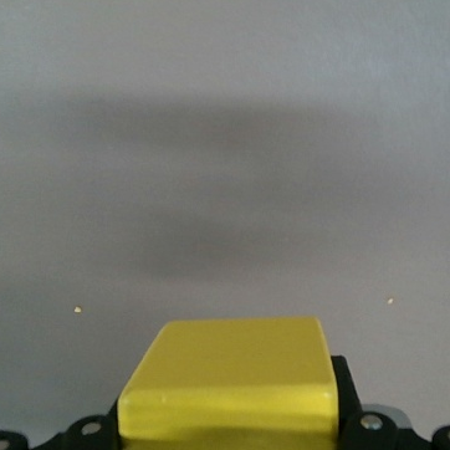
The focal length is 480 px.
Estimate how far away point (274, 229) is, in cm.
35.8
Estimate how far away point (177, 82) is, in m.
0.34
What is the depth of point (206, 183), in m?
0.35
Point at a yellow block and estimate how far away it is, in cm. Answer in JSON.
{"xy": [229, 400], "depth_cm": 10.6}
